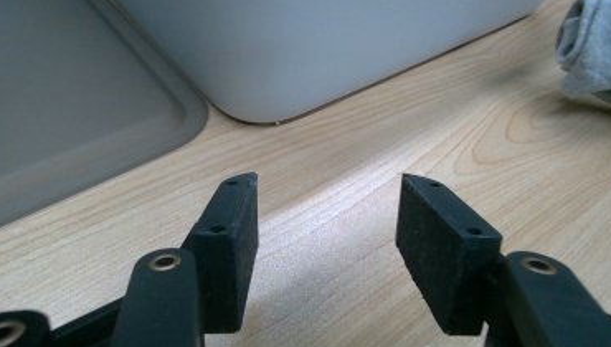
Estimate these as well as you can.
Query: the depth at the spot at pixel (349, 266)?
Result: approximately 12.9 cm
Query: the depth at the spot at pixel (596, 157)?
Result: approximately 18.6 cm
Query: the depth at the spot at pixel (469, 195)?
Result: approximately 15.9 cm
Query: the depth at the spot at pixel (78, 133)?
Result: approximately 15.4 cm
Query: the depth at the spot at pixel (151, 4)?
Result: approximately 17.3 cm
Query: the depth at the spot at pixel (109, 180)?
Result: approximately 14.2 cm
